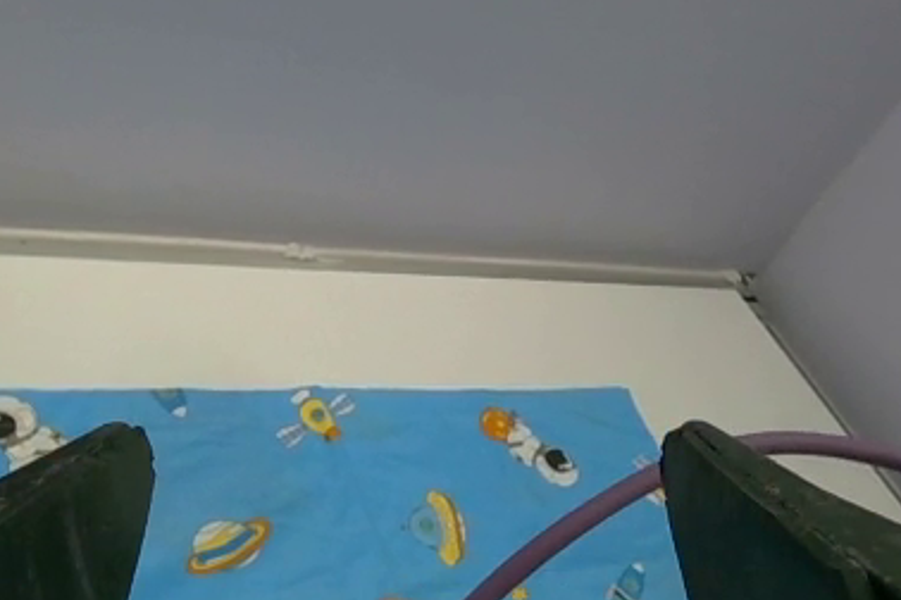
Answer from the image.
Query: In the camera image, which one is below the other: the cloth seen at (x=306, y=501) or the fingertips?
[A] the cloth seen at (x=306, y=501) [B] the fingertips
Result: A
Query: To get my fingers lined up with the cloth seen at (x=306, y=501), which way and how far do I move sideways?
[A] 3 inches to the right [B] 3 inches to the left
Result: B
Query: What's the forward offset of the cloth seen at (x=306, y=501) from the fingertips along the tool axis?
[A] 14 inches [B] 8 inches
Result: B
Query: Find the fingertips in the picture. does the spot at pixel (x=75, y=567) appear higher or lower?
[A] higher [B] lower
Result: B
